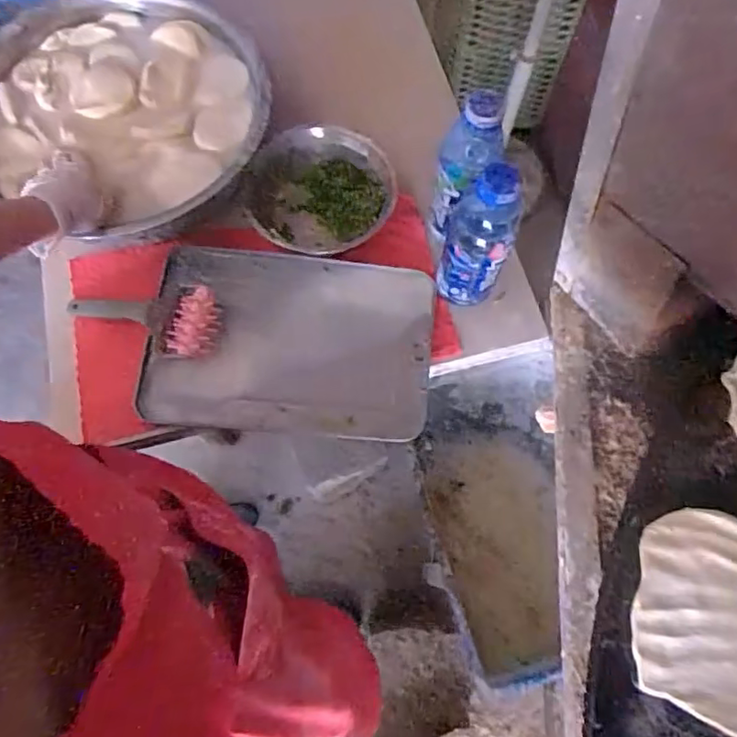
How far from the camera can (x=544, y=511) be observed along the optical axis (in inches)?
34.76

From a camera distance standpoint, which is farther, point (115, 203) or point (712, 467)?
point (115, 203)

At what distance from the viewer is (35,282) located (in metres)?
1.598

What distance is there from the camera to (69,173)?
635mm

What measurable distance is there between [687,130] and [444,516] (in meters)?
0.672

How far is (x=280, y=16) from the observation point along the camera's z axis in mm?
1436

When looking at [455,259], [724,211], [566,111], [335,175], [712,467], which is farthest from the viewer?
[566,111]

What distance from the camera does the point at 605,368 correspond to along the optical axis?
0.596 m

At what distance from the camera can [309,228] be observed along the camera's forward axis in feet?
2.457

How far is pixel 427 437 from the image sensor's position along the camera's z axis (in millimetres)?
932

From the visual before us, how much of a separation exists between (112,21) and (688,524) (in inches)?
35.02

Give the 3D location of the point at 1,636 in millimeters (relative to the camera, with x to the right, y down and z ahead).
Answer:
(-142, 104, 223)

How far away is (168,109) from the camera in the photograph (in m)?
0.720

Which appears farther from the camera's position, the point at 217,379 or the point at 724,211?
the point at 217,379

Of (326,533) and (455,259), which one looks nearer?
(455,259)

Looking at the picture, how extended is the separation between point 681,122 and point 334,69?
1.313 metres

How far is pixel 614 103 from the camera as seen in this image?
0.386 metres

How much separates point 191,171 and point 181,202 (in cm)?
4.6

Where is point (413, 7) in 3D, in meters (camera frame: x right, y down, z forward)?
(0.107, -0.848, 1.355)

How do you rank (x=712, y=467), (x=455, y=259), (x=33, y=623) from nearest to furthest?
(x=33, y=623), (x=712, y=467), (x=455, y=259)

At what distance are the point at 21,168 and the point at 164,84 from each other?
20.2cm

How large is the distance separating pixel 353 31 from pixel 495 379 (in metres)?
0.997

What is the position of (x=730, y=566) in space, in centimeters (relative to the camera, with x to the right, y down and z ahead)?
(28.4, 15.5, 45.3)
